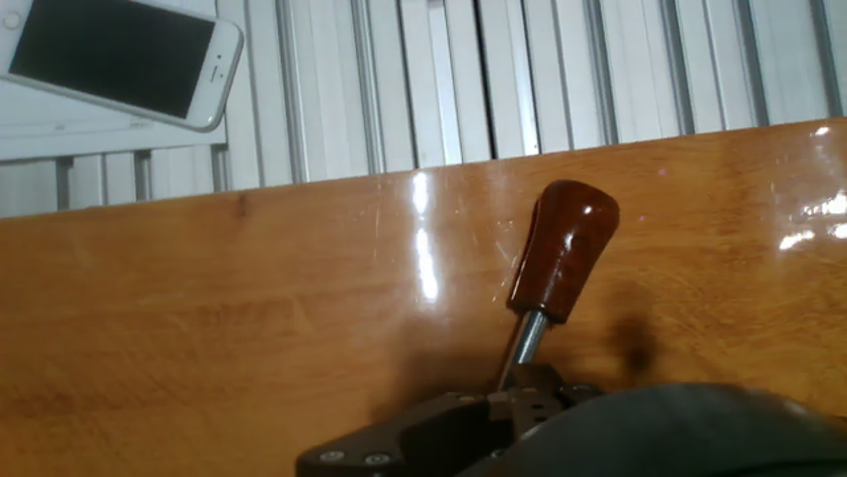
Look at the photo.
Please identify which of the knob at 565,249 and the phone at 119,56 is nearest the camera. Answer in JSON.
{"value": "knob"}

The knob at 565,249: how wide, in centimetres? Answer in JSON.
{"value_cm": 3.7}

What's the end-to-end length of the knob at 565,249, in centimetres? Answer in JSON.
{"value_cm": 6.9}

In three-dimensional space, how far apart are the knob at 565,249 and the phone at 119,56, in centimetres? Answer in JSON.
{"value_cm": 27.6}

